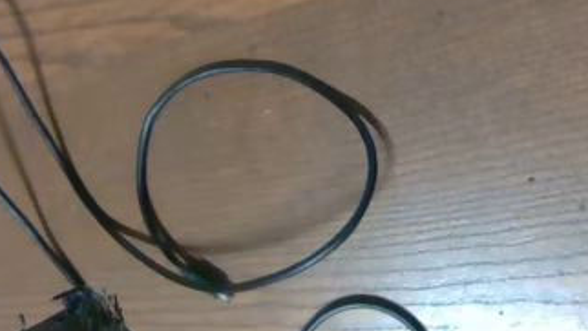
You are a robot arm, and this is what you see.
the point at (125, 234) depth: 37.0 centimetres
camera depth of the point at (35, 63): 38.8 centimetres
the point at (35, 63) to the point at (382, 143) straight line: 22.7 centimetres
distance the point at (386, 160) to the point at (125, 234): 16.7 centimetres
